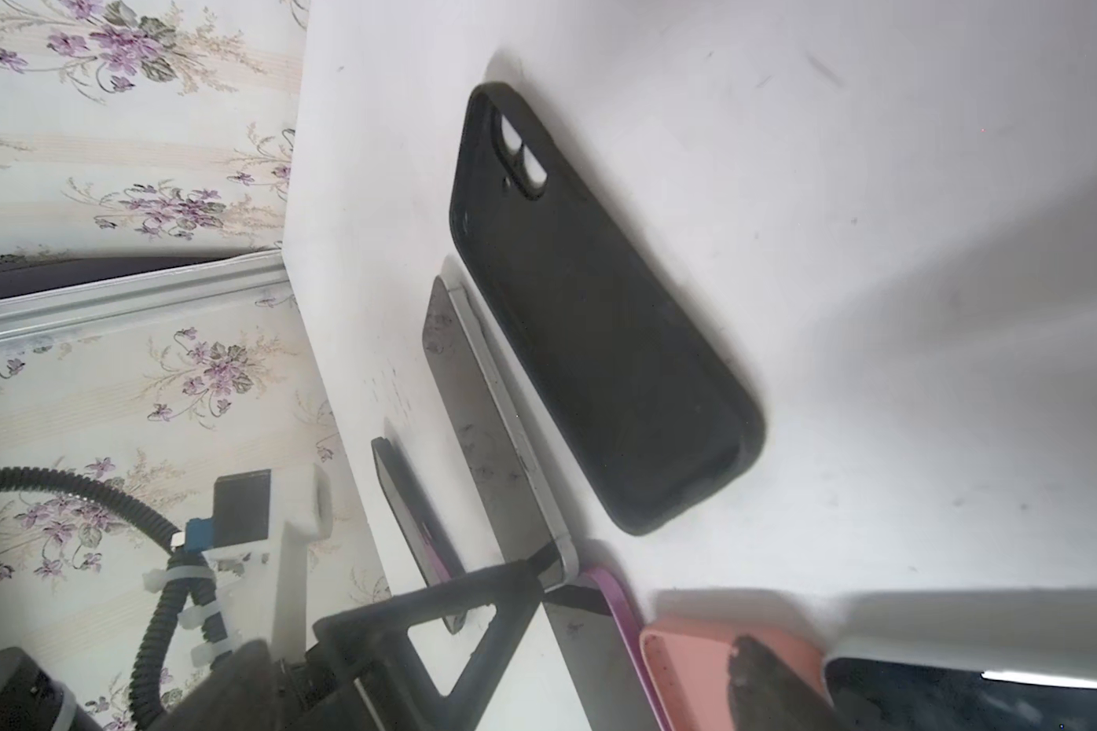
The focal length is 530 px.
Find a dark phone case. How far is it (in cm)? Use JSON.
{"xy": [656, 415], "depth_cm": 16.5}
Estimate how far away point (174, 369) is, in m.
0.654
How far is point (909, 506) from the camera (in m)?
0.114
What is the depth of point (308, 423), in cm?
70.5
